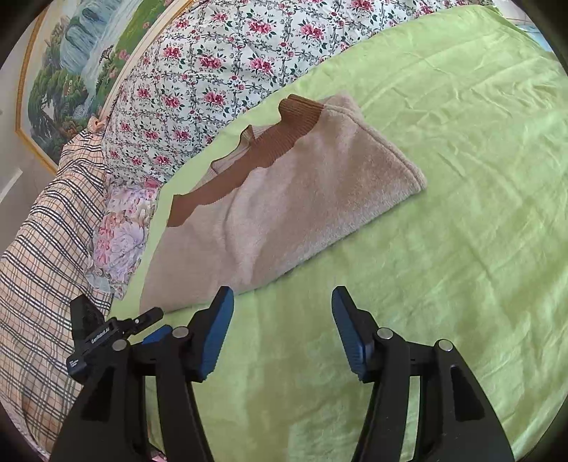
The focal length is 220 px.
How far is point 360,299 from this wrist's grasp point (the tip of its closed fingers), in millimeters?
52

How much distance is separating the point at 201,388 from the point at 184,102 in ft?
1.938

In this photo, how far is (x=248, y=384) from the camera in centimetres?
15.2

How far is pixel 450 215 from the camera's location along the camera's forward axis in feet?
0.371

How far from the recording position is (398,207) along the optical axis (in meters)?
0.150

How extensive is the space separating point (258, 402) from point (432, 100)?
0.352m

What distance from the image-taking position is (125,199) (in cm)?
64.4

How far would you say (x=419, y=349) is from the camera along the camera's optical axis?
6.7cm

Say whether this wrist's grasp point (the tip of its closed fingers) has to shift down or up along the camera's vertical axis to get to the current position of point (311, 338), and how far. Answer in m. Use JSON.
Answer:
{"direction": "down", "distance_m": 0.038}

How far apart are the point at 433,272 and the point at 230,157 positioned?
1.421 feet

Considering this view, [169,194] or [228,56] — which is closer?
[228,56]

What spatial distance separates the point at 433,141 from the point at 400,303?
0.493ft

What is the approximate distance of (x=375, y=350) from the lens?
0.070 meters

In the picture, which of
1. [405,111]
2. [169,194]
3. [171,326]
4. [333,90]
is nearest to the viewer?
[405,111]

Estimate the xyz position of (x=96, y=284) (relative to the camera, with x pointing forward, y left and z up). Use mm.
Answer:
(561, 663, -178)

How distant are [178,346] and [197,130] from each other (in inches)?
23.76

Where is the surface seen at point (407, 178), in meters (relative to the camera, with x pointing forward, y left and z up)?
(0.142, -0.096, 0.042)

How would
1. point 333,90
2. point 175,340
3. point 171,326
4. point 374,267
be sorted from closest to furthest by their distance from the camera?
point 175,340 < point 374,267 < point 171,326 < point 333,90

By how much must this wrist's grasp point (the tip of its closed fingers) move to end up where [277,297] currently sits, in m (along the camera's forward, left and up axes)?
(0.067, 0.005, -0.022)

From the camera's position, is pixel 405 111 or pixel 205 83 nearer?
pixel 405 111

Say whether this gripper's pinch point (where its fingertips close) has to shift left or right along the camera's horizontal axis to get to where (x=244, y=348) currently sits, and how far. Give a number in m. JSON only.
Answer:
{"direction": "left", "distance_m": 0.035}

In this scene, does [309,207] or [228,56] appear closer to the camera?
[309,207]

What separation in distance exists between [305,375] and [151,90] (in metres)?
0.669

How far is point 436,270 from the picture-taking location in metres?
0.105

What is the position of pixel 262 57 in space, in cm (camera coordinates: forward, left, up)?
(37.7, 4.4, 40.4)

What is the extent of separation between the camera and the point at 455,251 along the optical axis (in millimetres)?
100

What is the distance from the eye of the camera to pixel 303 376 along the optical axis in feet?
0.425
